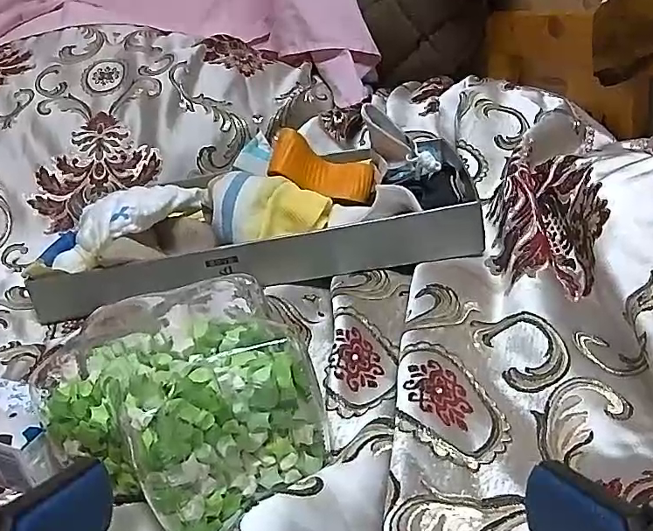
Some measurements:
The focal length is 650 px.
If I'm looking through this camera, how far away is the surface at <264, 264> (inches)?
It's roughly 17.8 inches from the lens.

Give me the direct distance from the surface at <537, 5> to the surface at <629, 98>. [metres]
Somewhere around 0.238 metres.

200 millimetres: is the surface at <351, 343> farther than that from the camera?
yep

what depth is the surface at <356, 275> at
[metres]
0.453 metres or so.

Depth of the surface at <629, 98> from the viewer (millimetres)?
It's about 560 millimetres away.

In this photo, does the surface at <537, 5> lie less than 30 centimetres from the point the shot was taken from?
nope

